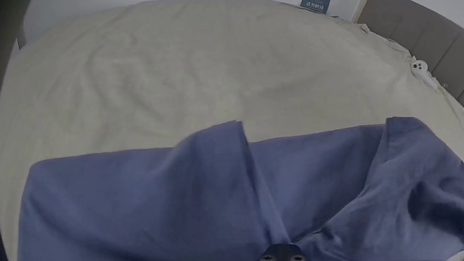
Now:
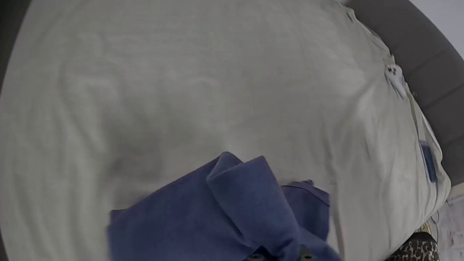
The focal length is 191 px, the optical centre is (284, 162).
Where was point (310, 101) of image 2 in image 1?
[347, 80]
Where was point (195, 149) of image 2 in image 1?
[223, 107]
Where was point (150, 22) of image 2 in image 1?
[176, 26]
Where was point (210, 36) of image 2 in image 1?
[236, 33]
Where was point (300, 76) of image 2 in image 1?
[331, 62]
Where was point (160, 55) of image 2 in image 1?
[187, 43]
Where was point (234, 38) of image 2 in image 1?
[260, 35]
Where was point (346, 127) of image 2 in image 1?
[391, 105]
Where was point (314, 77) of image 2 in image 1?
[346, 65]
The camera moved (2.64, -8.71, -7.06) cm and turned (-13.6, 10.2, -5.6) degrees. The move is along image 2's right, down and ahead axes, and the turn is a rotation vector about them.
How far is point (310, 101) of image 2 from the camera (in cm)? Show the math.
In image 1: (347, 80)
Lens distortion: too large to triangulate
Depth ≈ 34.7 cm
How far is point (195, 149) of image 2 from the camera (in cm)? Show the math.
In image 1: (223, 107)
Lens distortion: too large to triangulate
Depth ≈ 22.1 cm
